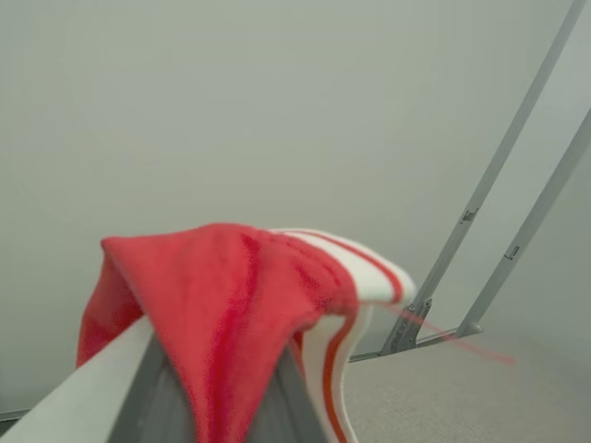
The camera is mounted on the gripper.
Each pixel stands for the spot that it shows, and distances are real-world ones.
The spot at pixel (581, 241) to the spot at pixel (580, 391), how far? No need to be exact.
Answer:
I get 28 centimeters.
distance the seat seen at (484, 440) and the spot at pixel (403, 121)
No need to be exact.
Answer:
I get 51 centimeters.
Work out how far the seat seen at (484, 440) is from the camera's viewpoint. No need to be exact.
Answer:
I'd say 55 centimeters.
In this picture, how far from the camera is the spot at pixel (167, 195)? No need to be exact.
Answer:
The spot at pixel (167, 195) sits about 56 centimeters away.
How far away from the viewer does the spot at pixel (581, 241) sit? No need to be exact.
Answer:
It's about 86 centimeters away.
